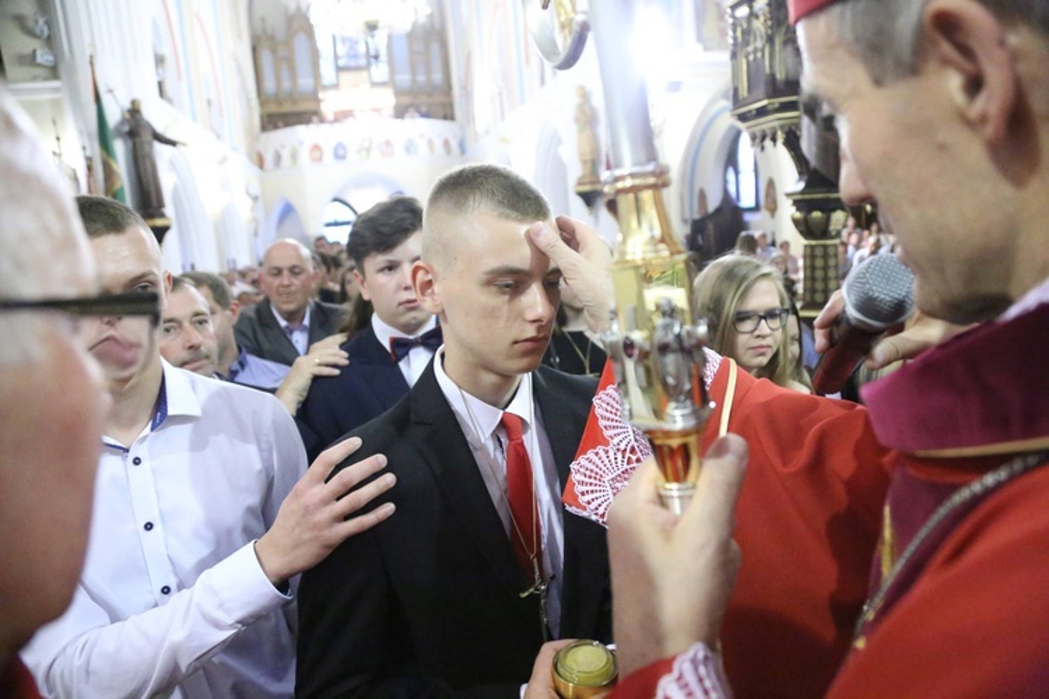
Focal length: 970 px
I'd like to know the width of the microphone.
0.05 metres.
Give an estimate of the overall length of the gold chain necklace at (534, 551).
0.36 metres.
